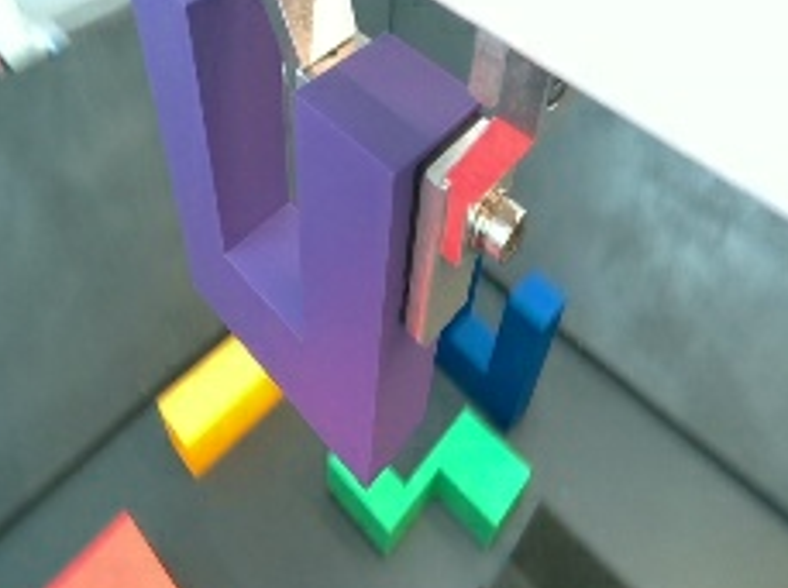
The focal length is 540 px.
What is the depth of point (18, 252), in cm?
38.5
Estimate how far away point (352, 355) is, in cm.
15.6
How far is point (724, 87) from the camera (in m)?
0.060
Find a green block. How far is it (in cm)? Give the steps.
Location: (473, 469)
Edges: (353, 518), (523, 461)
Size in the image = sqrt((523 - 353)**2 + (518 - 461)**2) = 179 px
Actual size ~ 12.7 cm
Distance from the camera = focal length * actual size / size in the image = 540 * 12.7 / 179 = 38.3 cm
